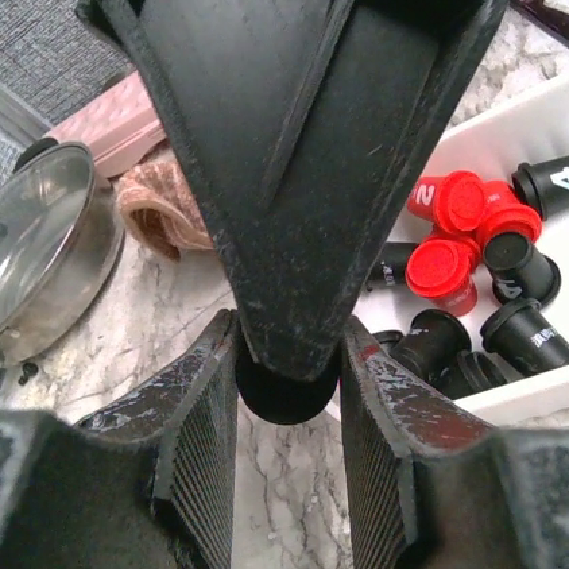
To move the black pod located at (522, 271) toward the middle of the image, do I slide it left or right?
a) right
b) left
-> b) left
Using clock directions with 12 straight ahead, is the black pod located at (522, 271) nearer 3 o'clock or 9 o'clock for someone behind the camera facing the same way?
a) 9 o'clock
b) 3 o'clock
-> b) 3 o'clock
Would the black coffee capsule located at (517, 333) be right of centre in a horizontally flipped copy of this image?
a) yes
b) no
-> b) no
